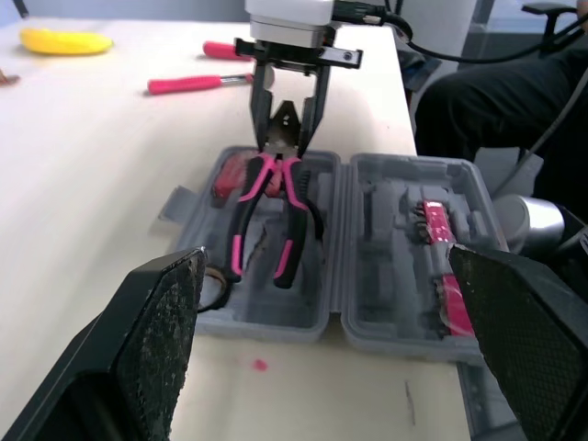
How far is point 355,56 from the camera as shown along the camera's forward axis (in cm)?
23.9

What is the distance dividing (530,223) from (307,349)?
0.29 metres

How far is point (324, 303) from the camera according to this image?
0.23 m

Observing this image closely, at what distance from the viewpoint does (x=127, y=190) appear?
343 millimetres

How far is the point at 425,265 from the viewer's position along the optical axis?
25.8 cm

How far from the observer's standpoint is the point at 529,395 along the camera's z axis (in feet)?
0.23

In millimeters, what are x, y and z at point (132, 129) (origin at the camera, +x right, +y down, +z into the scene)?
(-196, -109, 427)

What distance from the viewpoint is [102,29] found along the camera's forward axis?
70.4cm

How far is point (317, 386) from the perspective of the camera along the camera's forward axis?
0.21 m

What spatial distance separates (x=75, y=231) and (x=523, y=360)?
0.33 meters

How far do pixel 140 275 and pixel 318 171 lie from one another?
0.28 meters

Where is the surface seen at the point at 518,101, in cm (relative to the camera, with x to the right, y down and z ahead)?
(51.0, -27.4, 82.2)

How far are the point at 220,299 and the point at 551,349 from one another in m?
0.20

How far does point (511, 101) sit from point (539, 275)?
0.92 metres

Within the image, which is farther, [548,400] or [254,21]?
[254,21]

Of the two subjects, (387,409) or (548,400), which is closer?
(548,400)

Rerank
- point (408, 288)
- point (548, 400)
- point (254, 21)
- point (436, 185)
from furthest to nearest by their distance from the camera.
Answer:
point (436, 185), point (408, 288), point (254, 21), point (548, 400)

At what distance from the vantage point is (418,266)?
0.26 meters

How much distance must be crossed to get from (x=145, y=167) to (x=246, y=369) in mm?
246

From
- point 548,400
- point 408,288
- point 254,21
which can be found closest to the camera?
point 548,400

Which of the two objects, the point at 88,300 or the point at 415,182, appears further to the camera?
the point at 415,182

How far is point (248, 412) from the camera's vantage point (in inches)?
7.87

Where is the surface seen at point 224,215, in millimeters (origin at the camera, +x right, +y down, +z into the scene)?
(-60, -4, 302)
